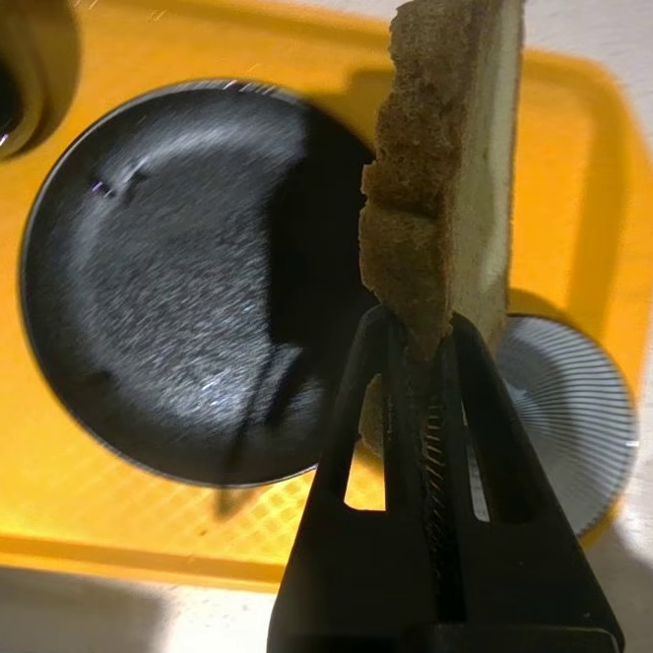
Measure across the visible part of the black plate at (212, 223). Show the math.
True size ≈ 20.0 cm
Endpoints: (127, 459), (264, 84)
Size in pixels = sqrt((264 - 127)^2 + (459 - 84)^2) = 399 px
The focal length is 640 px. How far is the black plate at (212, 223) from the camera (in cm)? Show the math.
Distance = focal length * true size / size in pixels = 640 * 20.0 / 399 = 32.1 cm
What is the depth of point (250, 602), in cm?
35.7
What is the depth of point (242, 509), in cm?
35.0
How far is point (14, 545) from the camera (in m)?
0.334
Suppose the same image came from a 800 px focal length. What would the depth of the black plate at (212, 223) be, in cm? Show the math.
Distance = focal length * true size / size in pixels = 800 * 20.0 / 399 = 40.1 cm
